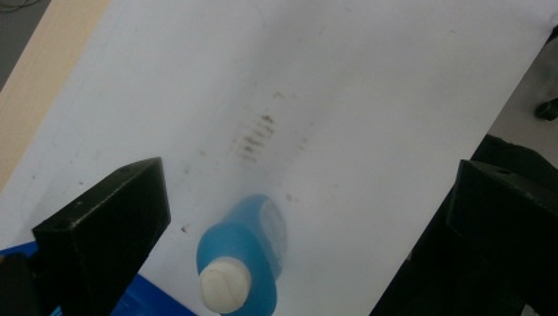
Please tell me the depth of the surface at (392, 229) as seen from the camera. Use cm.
35.2 cm
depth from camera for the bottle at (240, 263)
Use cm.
18.6 cm
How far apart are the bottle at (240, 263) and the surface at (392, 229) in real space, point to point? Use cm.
23.6 cm
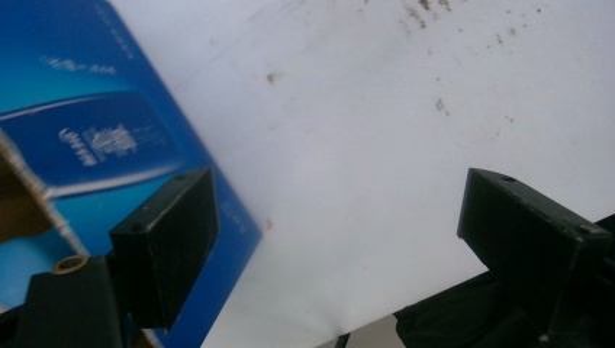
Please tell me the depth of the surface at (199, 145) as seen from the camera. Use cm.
27.9 cm
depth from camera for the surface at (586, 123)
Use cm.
25.5 cm
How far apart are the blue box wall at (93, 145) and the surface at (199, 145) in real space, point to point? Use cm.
11.1 cm
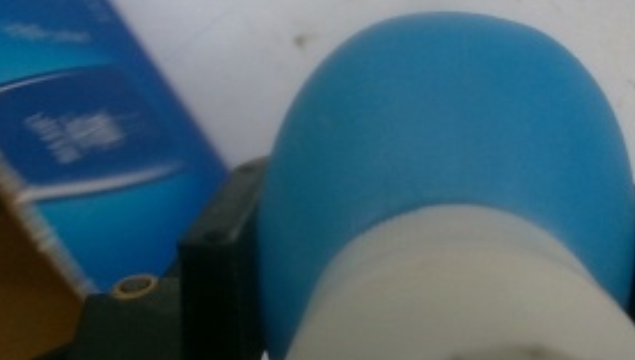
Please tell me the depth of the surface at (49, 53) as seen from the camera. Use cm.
23.3 cm
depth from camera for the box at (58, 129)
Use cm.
21.1 cm
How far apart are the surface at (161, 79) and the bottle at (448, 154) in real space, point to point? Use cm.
27.9 cm
